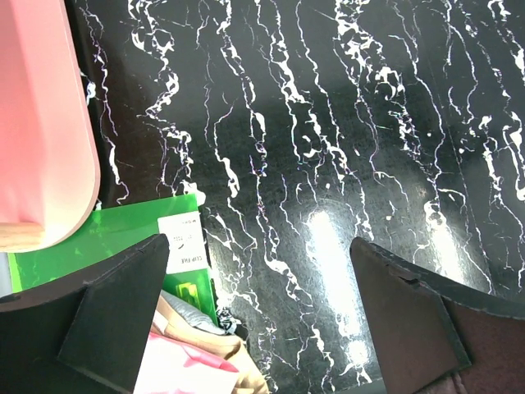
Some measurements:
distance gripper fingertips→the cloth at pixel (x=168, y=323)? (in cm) 24.9 cm
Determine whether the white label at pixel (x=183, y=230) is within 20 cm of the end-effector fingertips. nope
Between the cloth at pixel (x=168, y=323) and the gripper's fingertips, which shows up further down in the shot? the cloth at pixel (x=168, y=323)
